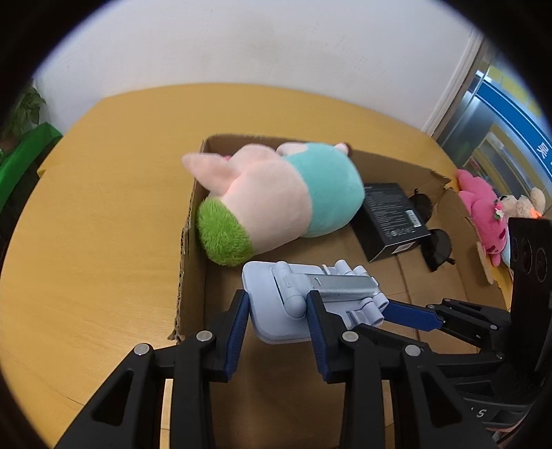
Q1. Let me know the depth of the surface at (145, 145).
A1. 30.9 cm

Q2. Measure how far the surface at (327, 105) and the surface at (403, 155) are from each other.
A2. 27.0 cm

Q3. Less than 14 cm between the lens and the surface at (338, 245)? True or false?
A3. False

